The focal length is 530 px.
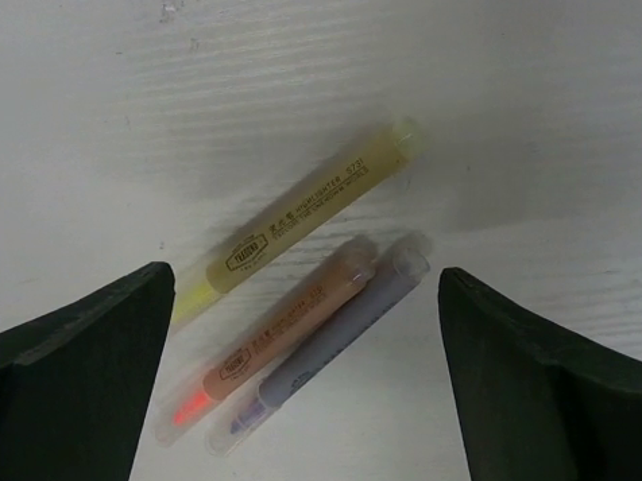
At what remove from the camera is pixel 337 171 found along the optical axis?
5.92 inches

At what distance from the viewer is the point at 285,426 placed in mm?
212

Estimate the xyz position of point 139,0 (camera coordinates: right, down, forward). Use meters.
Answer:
(-0.047, -0.063, 0.134)

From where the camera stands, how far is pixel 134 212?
0.17 metres

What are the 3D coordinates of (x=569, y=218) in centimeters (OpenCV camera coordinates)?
(7.2, -0.6, 15.2)

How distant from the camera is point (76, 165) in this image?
0.16 metres

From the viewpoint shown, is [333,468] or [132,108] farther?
[333,468]

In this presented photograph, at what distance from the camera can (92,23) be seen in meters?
0.14

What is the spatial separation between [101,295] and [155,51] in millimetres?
69

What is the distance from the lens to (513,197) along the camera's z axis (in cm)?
15.0

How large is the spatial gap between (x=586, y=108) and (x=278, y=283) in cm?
10.4

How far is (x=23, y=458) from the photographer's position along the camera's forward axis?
0.08m

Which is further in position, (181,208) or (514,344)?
(181,208)

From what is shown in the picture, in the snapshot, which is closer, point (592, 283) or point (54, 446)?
point (54, 446)

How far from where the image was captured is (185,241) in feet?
0.56

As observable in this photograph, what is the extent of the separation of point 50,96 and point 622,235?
0.563 feet

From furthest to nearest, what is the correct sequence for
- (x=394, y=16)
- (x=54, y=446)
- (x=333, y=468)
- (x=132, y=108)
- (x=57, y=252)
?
1. (x=333, y=468)
2. (x=57, y=252)
3. (x=132, y=108)
4. (x=394, y=16)
5. (x=54, y=446)

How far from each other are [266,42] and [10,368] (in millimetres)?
98

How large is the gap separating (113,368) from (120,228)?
2.90 inches

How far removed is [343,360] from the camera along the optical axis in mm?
190

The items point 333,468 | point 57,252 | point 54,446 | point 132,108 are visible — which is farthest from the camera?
point 333,468

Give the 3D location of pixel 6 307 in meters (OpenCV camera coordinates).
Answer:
(-0.118, 0.025, 0.198)

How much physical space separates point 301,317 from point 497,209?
70 mm
